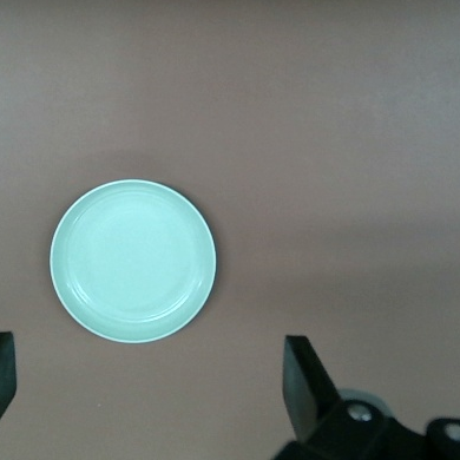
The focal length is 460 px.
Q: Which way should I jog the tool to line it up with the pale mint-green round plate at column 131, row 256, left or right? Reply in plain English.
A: With respect to the fingers, the pale mint-green round plate at column 131, row 256 is located on the left.
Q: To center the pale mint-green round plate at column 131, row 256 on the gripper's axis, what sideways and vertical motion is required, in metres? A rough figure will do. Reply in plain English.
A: In the gripper's frame, pointing the fingers straight at the pale mint-green round plate at column 131, row 256 calls for a shift of 0.05 metres to the left and 0.08 metres down.
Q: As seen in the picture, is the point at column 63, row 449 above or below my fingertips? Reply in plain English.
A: In the picture, the point at column 63, row 449 is below the fingertips.
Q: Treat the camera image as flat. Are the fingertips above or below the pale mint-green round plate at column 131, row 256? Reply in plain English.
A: In the camera image, the fingertips are below the pale mint-green round plate at column 131, row 256.
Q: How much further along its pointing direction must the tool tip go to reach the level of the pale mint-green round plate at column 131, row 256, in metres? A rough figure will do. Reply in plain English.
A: Moving straight along its axis, the tool tip reaches the level of the pale mint-green round plate at column 131, row 256 after 0.40 metres.
